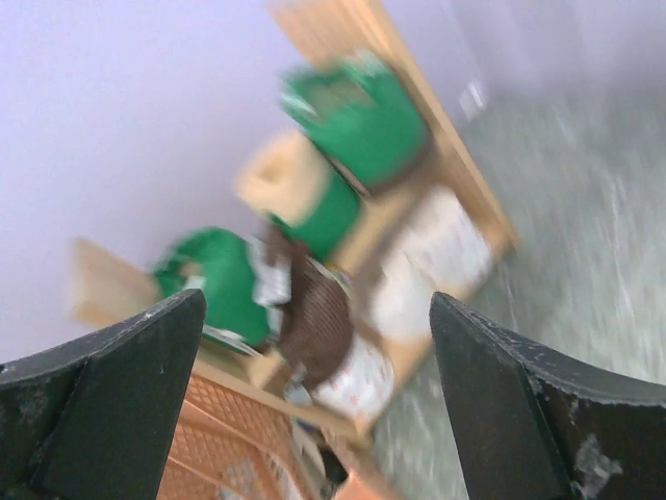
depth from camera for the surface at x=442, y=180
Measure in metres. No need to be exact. Depth: 0.61 m.
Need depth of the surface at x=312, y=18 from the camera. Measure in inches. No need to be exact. Looks like 19 in.
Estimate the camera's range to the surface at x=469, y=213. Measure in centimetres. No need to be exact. The depth is 65 cm.
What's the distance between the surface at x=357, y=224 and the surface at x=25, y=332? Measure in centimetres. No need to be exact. They're about 52 cm apart.
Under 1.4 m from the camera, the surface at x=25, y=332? yes
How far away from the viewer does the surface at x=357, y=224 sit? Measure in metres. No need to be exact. Close to 0.49 m.
